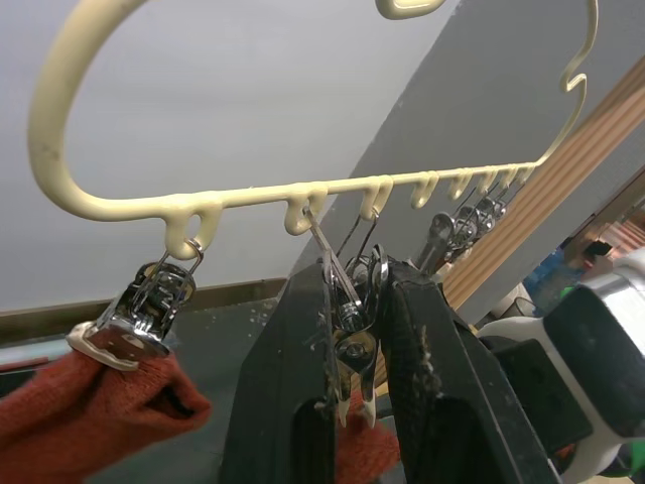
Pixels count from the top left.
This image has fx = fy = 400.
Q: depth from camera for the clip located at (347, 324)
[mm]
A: Roughly 94 mm from the viewpoint.
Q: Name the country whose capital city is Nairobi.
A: Nairobi is the capital of Kenya.
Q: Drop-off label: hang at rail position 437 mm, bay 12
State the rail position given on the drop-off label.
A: 437 mm
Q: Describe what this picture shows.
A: A black gripper reaches toward metal clips hanging from a cream-coloured hanger, with red fabric held below and part of a white and dark robot arm visible on the right.
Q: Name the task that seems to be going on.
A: Handling red fabric on a clip hanger
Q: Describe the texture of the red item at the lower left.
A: It looks like soft, fuzzy fabric.
